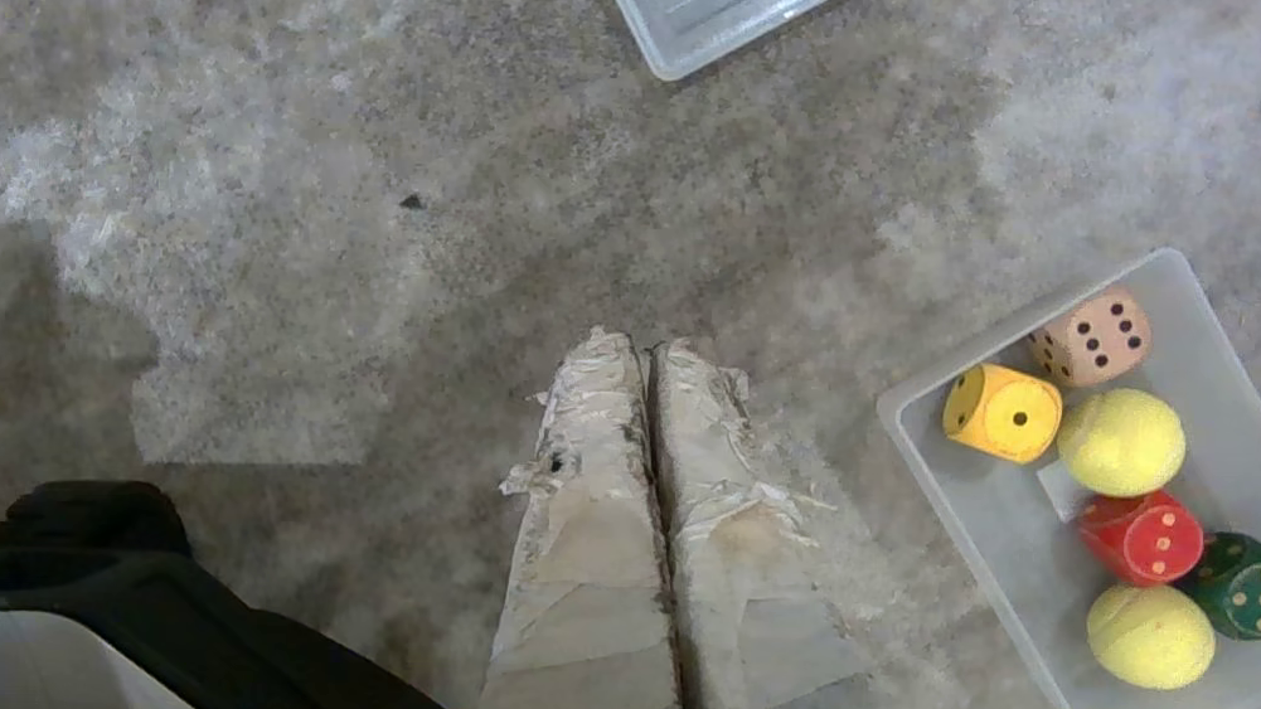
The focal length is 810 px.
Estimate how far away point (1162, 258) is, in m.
0.437
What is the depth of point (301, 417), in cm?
55.2
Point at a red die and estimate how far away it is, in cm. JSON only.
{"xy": [1143, 532], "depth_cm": 48.1}
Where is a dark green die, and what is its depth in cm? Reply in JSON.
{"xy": [1243, 584], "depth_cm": 48.2}
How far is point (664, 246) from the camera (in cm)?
52.3
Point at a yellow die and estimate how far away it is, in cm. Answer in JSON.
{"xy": [1003, 408], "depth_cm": 47.4}
